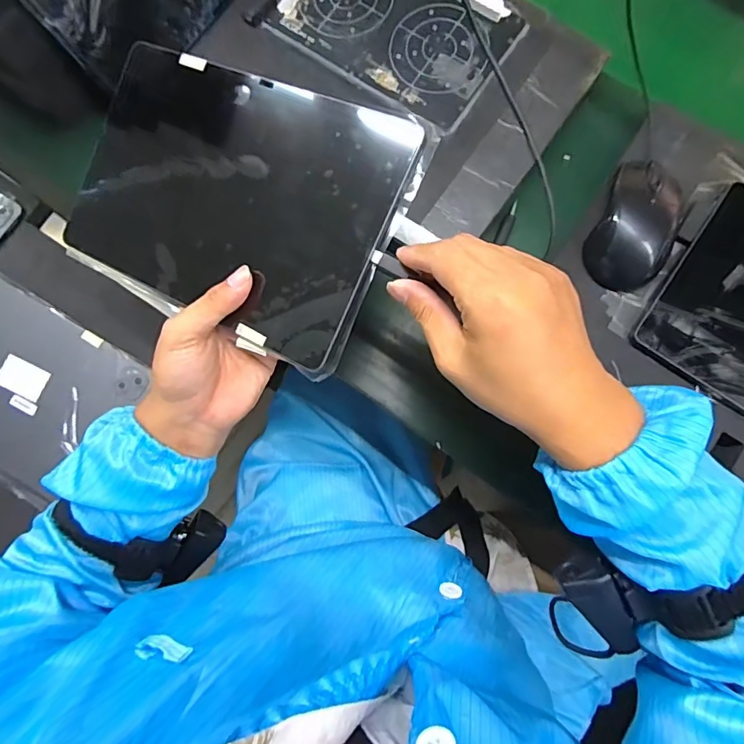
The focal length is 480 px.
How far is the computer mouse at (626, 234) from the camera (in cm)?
39.8
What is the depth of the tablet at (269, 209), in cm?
33.9
